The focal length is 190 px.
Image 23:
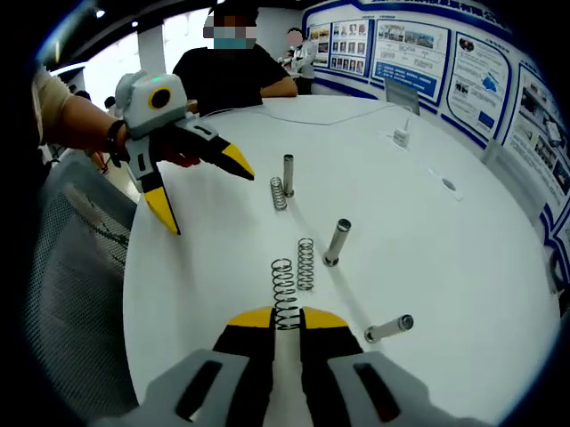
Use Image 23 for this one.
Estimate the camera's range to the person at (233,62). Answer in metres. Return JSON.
{"answer_m": 0.476}
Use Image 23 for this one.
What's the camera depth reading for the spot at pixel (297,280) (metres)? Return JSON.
{"answer_m": 0.171}
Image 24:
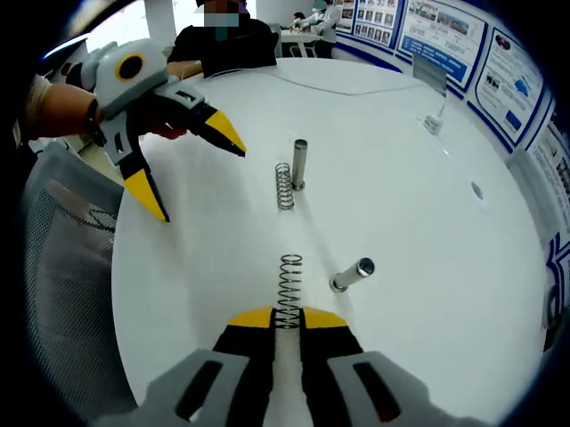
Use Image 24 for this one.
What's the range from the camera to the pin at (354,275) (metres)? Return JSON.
{"answer_m": 0.106}
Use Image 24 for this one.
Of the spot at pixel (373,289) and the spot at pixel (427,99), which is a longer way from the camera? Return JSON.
{"answer": "spot at pixel (427,99)"}
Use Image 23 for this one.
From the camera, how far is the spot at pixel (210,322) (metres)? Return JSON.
{"answer_m": 0.139}
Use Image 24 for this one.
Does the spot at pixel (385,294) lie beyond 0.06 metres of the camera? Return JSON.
{"answer": true}
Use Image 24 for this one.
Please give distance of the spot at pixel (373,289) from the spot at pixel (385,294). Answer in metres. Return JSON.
{"answer_m": 0.013}
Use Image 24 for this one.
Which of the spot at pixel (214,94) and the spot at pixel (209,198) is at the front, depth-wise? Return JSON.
{"answer": "spot at pixel (209,198)"}
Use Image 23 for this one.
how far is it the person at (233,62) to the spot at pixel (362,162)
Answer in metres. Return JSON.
{"answer_m": 0.588}
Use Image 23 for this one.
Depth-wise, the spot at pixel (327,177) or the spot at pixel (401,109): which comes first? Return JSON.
{"answer": "spot at pixel (327,177)"}
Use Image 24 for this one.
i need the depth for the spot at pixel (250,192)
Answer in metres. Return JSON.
{"answer_m": 0.192}
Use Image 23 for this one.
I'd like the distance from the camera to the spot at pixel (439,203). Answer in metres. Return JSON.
{"answer_m": 0.252}
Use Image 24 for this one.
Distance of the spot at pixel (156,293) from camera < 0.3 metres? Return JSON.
{"answer": true}
